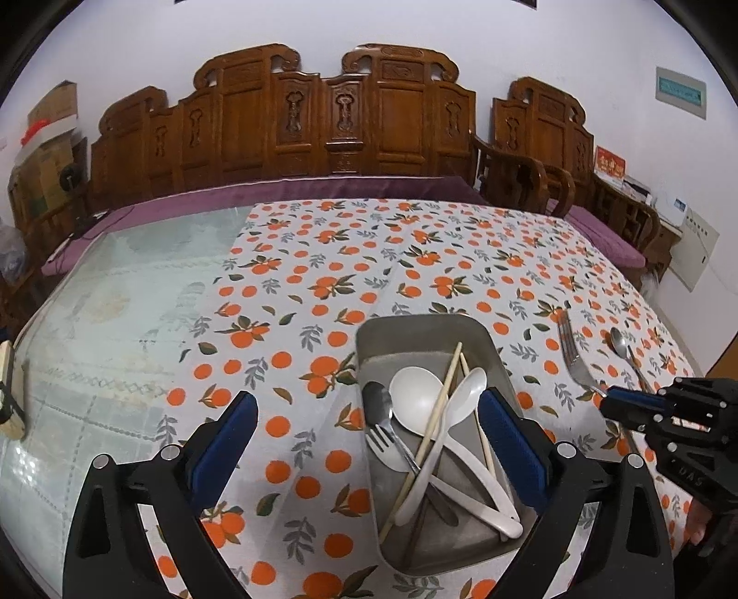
(1) Estimate depth: the point at 558,376.
Solution: Roughly 27.1 cm
(2) Estimate depth: the point at 447,360.
Solution: Roughly 28.4 cm
(3) Estimate depth: the point at 240,158.
Solution: Roughly 104.1 cm
(4) Estimate depth: the point at 175,333.
Solution: Roughly 30.2 cm
(5) Estimate depth: the point at 599,424.
Solution: Roughly 22.0 cm
